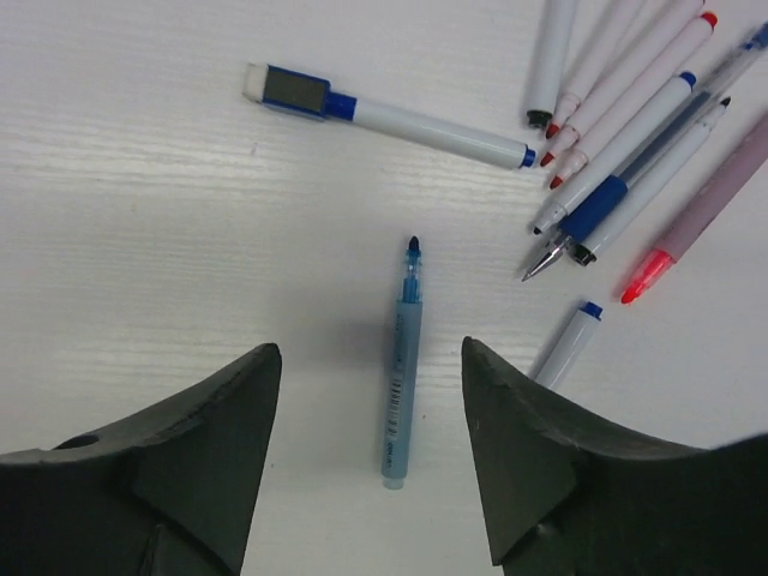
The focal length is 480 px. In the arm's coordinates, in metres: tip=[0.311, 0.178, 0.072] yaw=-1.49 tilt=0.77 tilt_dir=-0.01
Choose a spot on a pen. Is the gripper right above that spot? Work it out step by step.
Pen: pixel (409, 305)
Where the gripper would land: (364, 326)
Gap right in the picture: about 0.018 m
Gap up in the picture: about 0.010 m
Picture right, in the arm's axes = (cos(yaw), sin(yaw)) = (cos(-1.49), sin(-1.49)) = (0.081, -0.997)
Picture up, in the arm's axes = (-sin(yaw), cos(yaw)) = (0.997, 0.081)
Move = gap right * picture right + gap up * picture up = 0.018 * (0.081, -0.997) + 0.010 * (0.997, 0.081) = (0.011, -0.017) m
Goal = tip + move = (0.311, 0.178) + (0.011, -0.017) = (0.322, 0.161) m
Distance to move = sqrt(0.011^2 + (-0.017)^2) = 0.02025 m
Lined up (within 0.02 m)? 0.02025 >= 0.02, so no
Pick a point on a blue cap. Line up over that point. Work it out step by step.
Blue cap: pixel (591, 309)
Where the gripper would land: (364, 326)
Gap right in the picture: about 0.097 m
Gap up in the picture: about 0.005 m
Picture right, in the arm's axes = (cos(yaw), sin(yaw)) = (cos(-1.49), sin(-1.49)) = (0.081, -0.997)
Picture up, in the arm's axes = (-sin(yaw), cos(yaw)) = (0.997, 0.081)
Move = gap right * picture right + gap up * picture up = 0.097 * (0.081, -0.997) + 0.005 * (0.997, 0.081) = (0.013, -0.096) m
Goal = tip + move = (0.311, 0.178) + (0.013, -0.096) = (0.324, 0.082) m
Distance to move = sqrt(0.013^2 + (-0.096)^2) = 0.097 m
Lined up before moving (within 0.02 m)? 0.097 >= 0.02, so no
